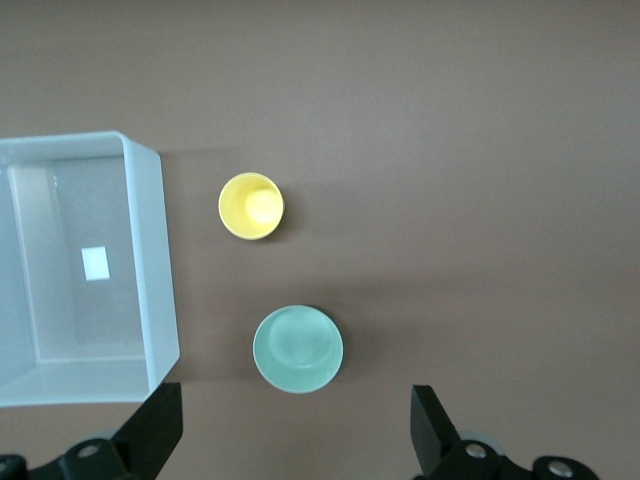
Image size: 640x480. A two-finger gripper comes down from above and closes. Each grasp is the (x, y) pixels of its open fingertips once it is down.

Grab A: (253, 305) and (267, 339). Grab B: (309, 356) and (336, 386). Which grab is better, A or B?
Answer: B

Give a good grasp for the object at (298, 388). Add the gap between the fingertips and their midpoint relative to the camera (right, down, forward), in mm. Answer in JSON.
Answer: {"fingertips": [[325, 352], [347, 359]], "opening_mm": 33, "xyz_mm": [18, 155, 536]}

